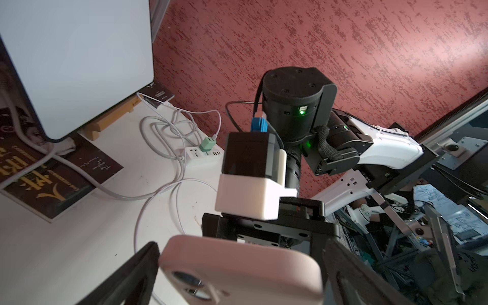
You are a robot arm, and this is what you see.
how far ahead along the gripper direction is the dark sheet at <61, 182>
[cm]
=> 18.3 cm
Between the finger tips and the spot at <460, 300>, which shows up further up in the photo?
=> the finger tips
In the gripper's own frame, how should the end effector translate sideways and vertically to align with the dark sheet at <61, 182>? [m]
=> 0.318 m left, 0.093 m down
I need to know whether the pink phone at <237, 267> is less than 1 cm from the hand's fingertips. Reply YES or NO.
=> NO
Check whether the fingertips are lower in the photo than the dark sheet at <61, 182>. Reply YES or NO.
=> YES
